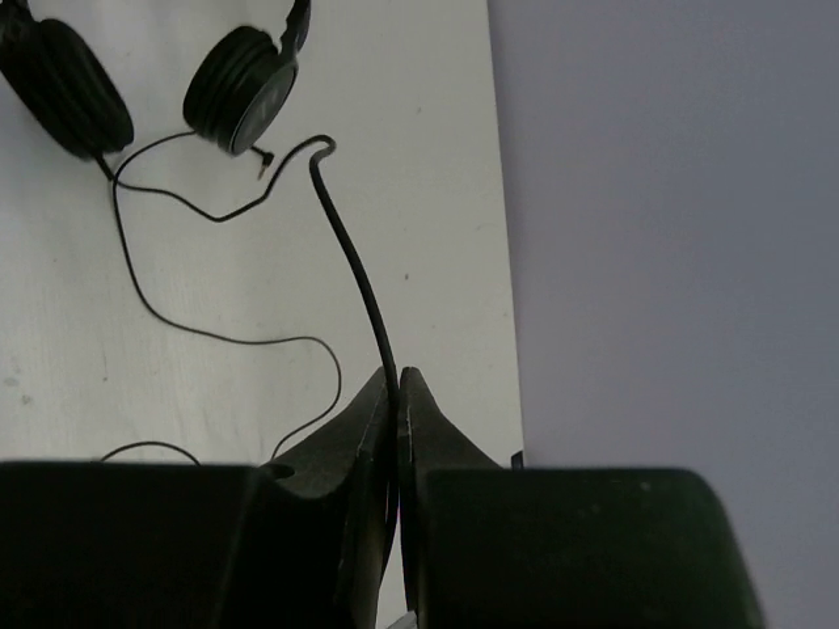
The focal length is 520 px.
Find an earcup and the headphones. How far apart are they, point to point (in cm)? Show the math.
Earcup: pixel (54, 71), depth: about 26.5 cm
Headphones: pixel (240, 88), depth: about 27.8 cm
Gap across the image: about 9.3 cm
Depth gap = 27.8 - 26.5 = 1.3 cm
Distance = sqrt(gap across the image^2 + depth gap^2) = sqrt(9.3^2 + 1.3^2) = 9.4 cm
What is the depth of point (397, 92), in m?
0.602
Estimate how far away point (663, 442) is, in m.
0.649
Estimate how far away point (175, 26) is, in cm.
41.7
